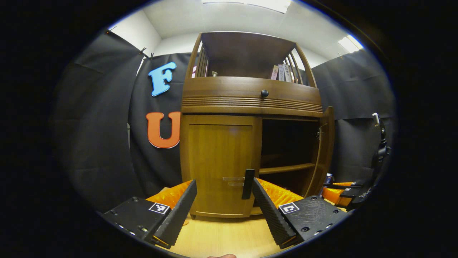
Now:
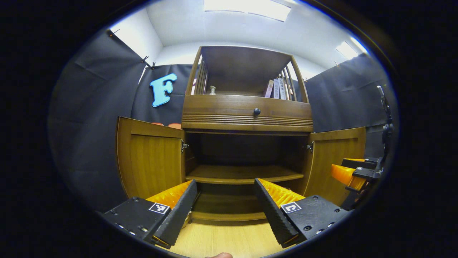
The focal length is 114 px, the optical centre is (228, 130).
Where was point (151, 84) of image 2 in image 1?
[150, 73]
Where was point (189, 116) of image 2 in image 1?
[190, 99]
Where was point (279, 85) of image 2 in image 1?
[284, 71]
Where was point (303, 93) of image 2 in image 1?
[311, 78]
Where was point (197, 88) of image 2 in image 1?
[197, 75]
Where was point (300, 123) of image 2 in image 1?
[310, 108]
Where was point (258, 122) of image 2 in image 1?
[266, 104]
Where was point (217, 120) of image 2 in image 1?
[220, 103]
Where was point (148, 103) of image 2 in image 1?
[147, 93]
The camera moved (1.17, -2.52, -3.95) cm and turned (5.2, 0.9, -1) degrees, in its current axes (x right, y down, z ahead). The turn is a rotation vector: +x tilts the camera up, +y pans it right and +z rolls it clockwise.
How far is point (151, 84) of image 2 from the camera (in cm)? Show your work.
Same point in image 1: (150, 73)
Lens distortion: too large to triangulate
Estimated depth ≈ 73.3 cm
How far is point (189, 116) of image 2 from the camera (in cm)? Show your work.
Same point in image 1: (190, 99)
Lens distortion: too large to triangulate
Estimated depth ≈ 38.1 cm
